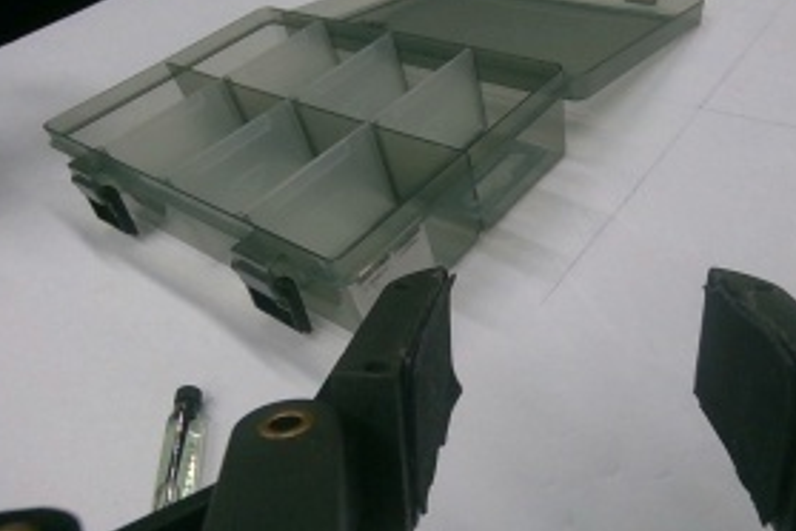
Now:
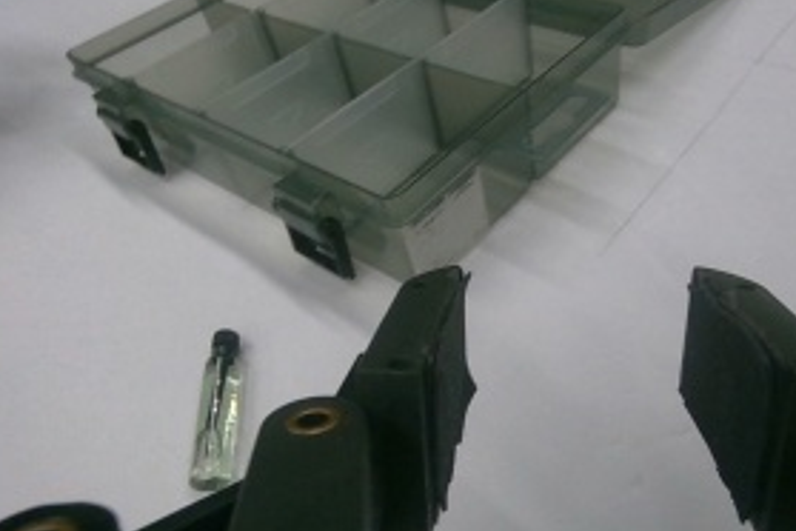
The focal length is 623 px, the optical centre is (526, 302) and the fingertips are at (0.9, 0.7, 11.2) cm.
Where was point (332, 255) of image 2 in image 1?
[289, 311]
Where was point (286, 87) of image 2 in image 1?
[248, 151]
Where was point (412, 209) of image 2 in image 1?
[359, 268]
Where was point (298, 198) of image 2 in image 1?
[253, 260]
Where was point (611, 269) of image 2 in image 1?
[554, 315]
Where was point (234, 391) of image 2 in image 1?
[195, 445]
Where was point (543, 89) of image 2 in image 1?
[487, 145]
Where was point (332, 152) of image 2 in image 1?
[286, 215]
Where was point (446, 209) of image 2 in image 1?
[392, 266]
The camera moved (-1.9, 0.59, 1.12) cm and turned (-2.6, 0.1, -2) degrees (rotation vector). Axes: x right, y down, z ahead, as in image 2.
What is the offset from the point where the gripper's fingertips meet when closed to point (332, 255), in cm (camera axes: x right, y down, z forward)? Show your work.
Same point in image 1: (289, 311)
Lens distortion: small
Corrected for the turn = (289, 311) rotated by (2.6, -0.1, 2) degrees = (288, 274)
Disparity in x = 288 − 332 = -44 px
Pixels from centre = 288 − 526 = -238 px
Depth = (focal length × move right − pixels from centre × move ahead) ÷ disparity = (623 × (-1.9) − (-238) × 1.12) ÷ (-44) = (-1183.7 − (-266.56)) ÷ (-44) = -917.14 ÷ (-44) = 20.8 cm
Right of the camera = (x − centre x) × depth ÷ focal length = (332 − 526) × 20.8 ÷ 623 = -6.5 cm
Down from the camera = (y − centre y) × depth ÷ focal length = (255 − 302) × 20.8 ÷ 623 = -1.6 cm
Offset = (right, down, depth) − fingertips = (-6.5, -1.6, 20.8) − (0.9, 0.7, 11.2) = (-7.4, -2.3, 9.6) cm
Would closing now pinch that exact spot? no
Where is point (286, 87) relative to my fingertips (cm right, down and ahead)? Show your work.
Same point in image 1: (248, 151)
Lens distortion: small
Corrected for the turn = (248, 151) rotated by (2.6, -0.1, 2) degrees = (249, 111)
Disparity in x = 249 − 286 = -37 px
Pixels from centre = 249 − 526 = -277 px
Depth = (focal length × move right − pixels from centre × move ahead) ÷ disparity = (623 × (-1.9) − (-277) × 1.12) ÷ (-37) = (-1183.7 − (-310.24)) ÷ (-37) = -873.46 ÷ (-37) = 23.6 cm
Right of the camera = (x − centre x) × depth ÷ focal length = (286 − 526) × 23.6 ÷ 623 = -9.1 cm
Down from the camera = (y − centre y) × depth ÷ focal length = (87 − 302) × 23.6 ÷ 623 = -8.1 cm
Offset = (right, down, depth) − fingertips = (-9.1, -8.1, 23.6) − (0.9, 0.7, 11.2) = (-10.0, -8.8, 12.4) cm
Would closing now pinch that exact spot? no
